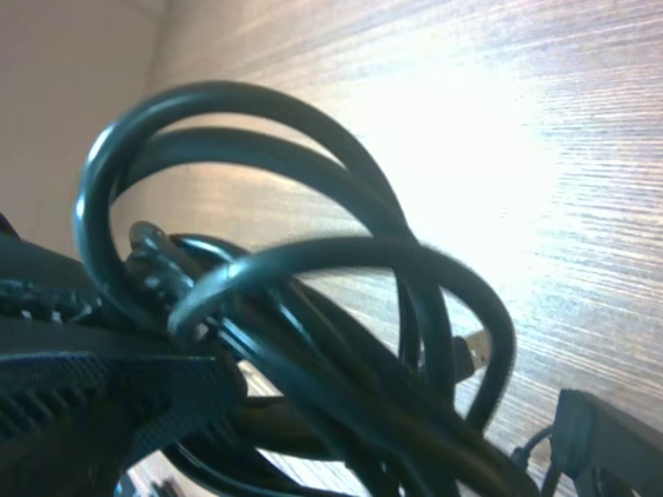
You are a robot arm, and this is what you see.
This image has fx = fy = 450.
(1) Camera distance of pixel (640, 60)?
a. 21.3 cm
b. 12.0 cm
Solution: a.
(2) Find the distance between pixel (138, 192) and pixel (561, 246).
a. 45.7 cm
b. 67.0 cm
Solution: b.
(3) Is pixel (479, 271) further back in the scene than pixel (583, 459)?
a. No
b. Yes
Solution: b.
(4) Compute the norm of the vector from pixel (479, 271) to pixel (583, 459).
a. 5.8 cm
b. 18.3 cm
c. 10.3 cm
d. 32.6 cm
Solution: b.
